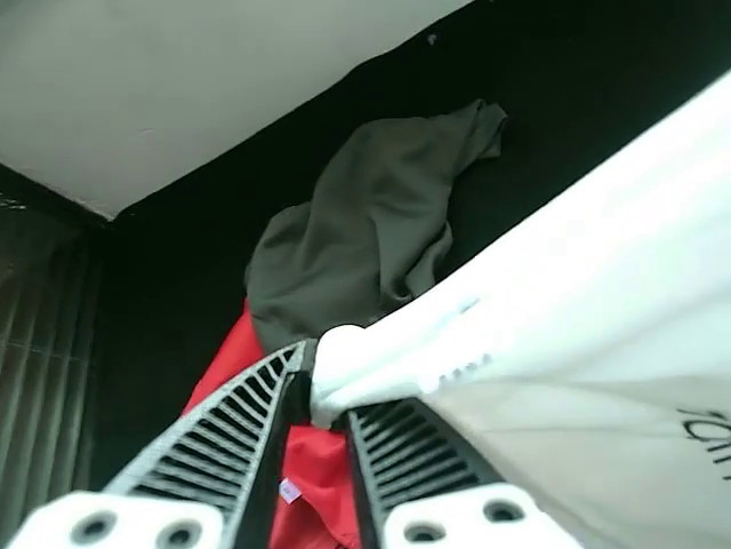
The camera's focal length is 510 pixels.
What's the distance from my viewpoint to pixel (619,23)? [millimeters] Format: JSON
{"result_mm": 468}

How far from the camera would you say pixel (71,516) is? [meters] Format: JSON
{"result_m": 0.07}

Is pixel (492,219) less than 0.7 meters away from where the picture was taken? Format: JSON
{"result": true}

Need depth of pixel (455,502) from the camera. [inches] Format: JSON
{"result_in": 3}

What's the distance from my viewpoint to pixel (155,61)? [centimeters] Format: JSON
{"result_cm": 59}

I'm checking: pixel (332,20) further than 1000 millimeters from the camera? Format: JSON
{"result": false}

